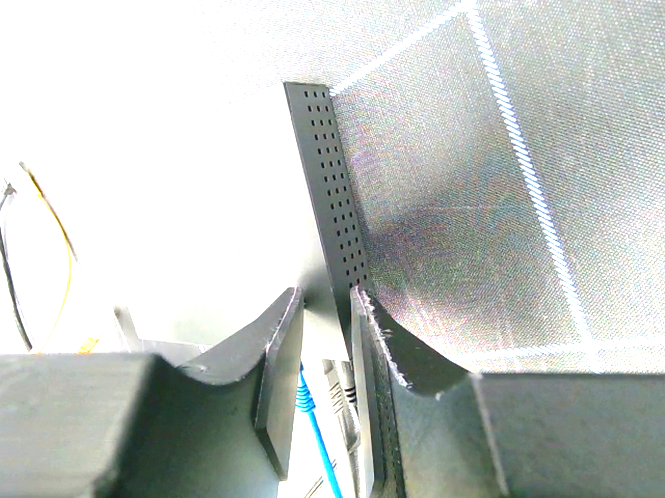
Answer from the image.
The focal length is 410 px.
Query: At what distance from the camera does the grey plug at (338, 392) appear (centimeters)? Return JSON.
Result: {"value_cm": 17.4}
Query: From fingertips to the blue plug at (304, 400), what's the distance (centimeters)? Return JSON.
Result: {"value_cm": 5.8}
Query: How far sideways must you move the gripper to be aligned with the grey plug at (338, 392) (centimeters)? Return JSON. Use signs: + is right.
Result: {"right_cm": 0.5}
